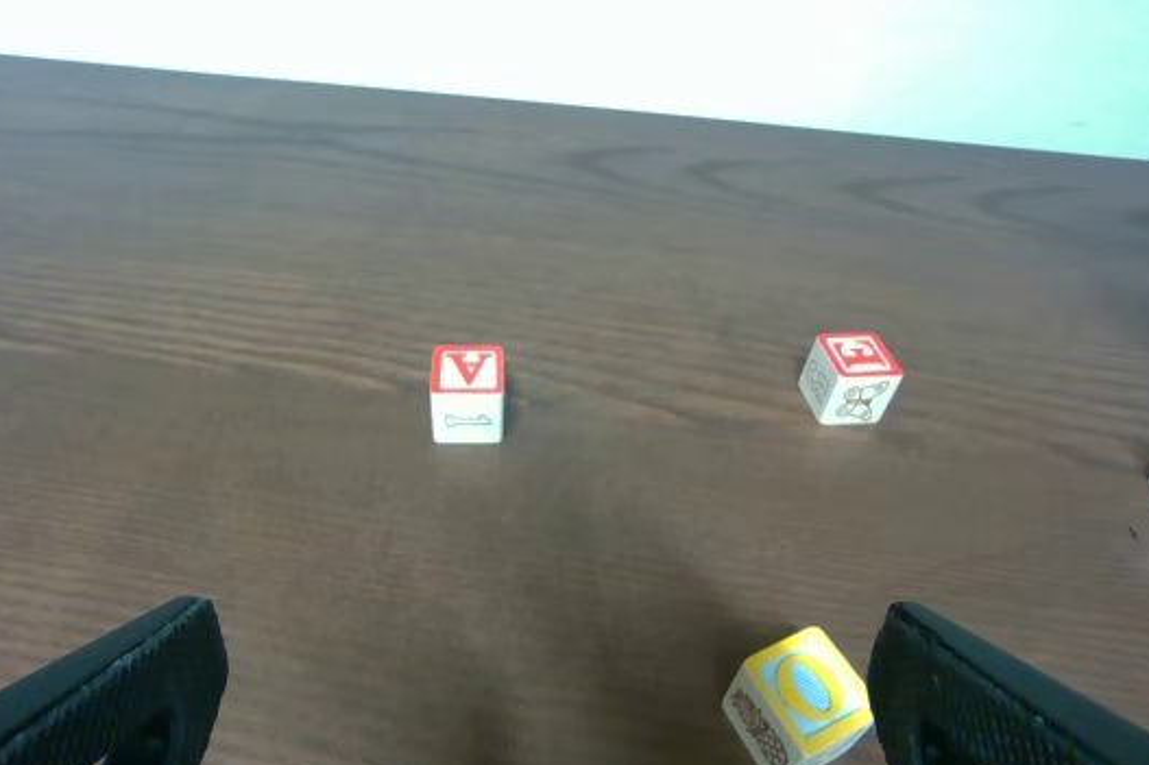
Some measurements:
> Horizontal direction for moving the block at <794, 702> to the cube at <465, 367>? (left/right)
left
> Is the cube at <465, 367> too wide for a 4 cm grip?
nope
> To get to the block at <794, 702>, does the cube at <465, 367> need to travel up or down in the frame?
down
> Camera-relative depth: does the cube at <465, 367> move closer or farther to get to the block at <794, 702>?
closer
